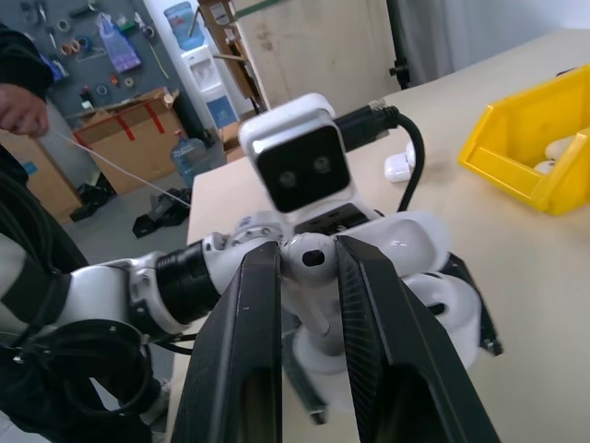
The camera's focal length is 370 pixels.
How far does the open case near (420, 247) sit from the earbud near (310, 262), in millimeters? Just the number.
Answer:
42
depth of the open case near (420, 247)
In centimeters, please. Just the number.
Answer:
11.9
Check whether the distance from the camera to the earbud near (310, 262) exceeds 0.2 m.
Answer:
no
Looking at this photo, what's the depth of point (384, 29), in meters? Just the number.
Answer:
1.074
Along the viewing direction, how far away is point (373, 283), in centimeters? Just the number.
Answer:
7.2
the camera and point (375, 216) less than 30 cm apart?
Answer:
yes
